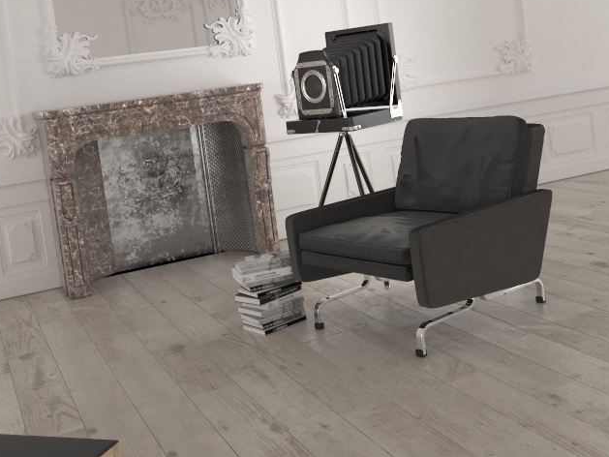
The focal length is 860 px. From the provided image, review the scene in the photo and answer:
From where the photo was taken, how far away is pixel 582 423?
120 inches

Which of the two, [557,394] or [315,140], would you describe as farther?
[315,140]

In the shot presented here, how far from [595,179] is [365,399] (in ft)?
15.6

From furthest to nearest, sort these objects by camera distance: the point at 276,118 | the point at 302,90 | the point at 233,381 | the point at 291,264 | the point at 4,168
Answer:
1. the point at 276,118
2. the point at 4,168
3. the point at 302,90
4. the point at 291,264
5. the point at 233,381

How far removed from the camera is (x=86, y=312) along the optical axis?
17.7 ft

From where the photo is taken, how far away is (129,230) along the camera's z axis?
6.37 m

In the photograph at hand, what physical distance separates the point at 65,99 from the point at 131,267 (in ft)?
4.36

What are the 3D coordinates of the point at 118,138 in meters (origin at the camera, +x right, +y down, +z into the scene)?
(-1.36, -0.65, 6.25)

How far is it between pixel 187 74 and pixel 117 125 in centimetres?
85

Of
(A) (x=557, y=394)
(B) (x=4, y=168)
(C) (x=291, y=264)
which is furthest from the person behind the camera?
(B) (x=4, y=168)

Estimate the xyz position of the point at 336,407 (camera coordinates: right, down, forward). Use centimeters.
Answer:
(13, 69, 348)

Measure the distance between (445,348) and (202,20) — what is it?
11.2ft

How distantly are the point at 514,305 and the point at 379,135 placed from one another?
110 inches

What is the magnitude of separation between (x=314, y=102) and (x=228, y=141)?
1582mm

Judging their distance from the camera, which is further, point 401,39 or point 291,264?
point 401,39

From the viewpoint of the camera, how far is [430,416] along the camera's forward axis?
10.7 ft

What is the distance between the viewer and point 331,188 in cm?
683

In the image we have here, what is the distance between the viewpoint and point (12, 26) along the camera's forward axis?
5.75 m

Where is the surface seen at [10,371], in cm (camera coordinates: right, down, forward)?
(-148, 71, 446)

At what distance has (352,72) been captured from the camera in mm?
4901

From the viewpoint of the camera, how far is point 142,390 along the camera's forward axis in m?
3.94

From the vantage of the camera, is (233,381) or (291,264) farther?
(291,264)

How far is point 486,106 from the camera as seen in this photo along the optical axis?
7272 millimetres
